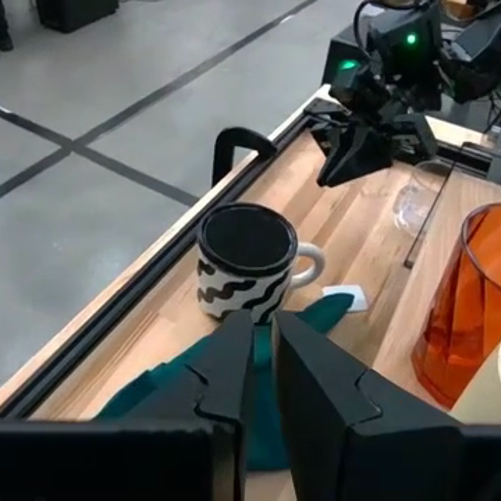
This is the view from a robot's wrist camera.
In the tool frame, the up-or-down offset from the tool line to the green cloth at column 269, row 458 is 22.4 cm down.
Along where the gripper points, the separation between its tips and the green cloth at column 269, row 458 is 18.9 cm.
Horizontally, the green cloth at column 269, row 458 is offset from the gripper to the right.
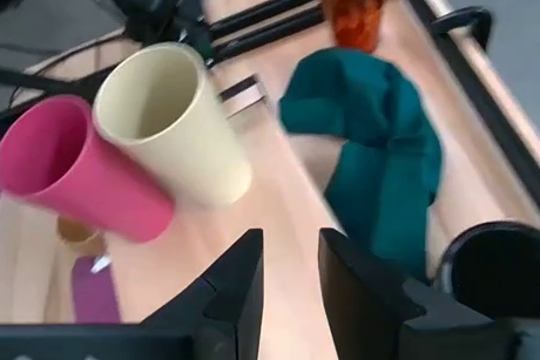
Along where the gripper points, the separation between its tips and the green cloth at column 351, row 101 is 38.3 cm.
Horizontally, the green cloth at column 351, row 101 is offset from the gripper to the right.
